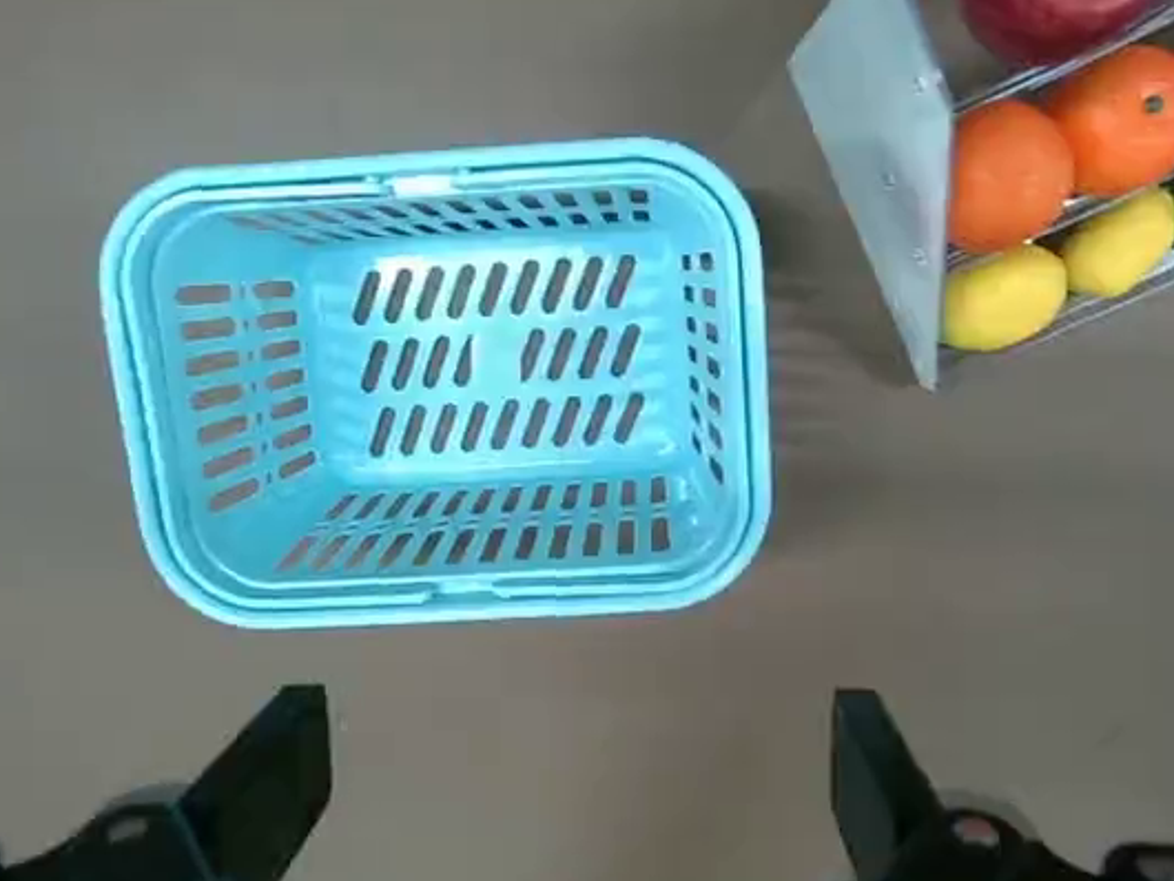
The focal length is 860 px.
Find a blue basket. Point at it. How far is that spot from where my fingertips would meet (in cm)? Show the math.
Where the fingertips would meet: pixel (585, 702), depth ≈ 15.6 cm
Blue basket: pixel (433, 388), depth ≈ 60.3 cm
Ahead = object depth - fingertip depth = 60.3 - 15.6 = 44.7 cm
Right of the fingertips ≈ -13.0 cm
Down from the fingertips ≈ -7.6 cm
Distance = √(ahead² + right² + down²) = √(44.7² + (-13.0)² + (-7.6)²) = 47.2 cm
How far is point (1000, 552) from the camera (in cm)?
61.7
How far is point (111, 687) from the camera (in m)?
0.647
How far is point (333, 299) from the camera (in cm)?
59.2
